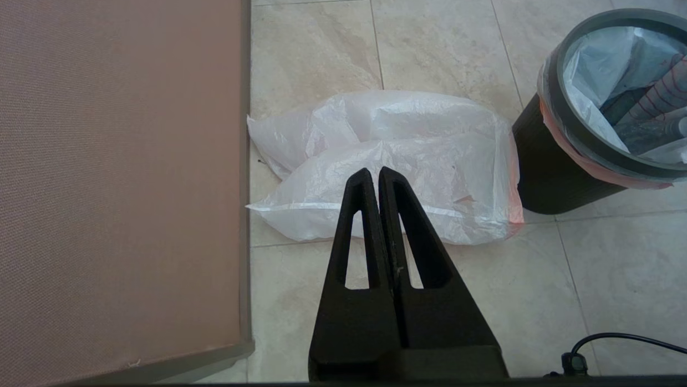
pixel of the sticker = No sticker visible.
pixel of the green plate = Not found.
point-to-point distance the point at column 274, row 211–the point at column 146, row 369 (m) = 0.294
